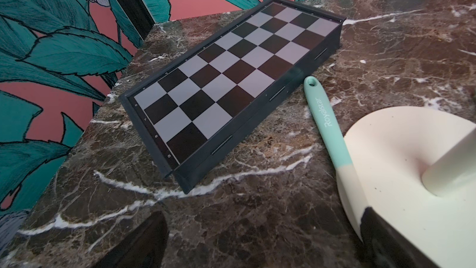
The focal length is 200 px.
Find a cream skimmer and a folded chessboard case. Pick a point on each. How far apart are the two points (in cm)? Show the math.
Cream skimmer: at (327, 117), depth ≈ 18.9 cm
Folded chessboard case: at (228, 80), depth ≈ 20.8 cm
Difference in the image plane ≈ 10.3 cm
Depth difference = 20.8 - 18.9 = 1.9 cm
Distance = √(difference in the image plane² + depth difference²) = √(10.3² + 1.9²) = 10.5 cm
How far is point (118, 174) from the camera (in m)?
0.205
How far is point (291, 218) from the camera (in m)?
0.154
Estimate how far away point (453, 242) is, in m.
0.127
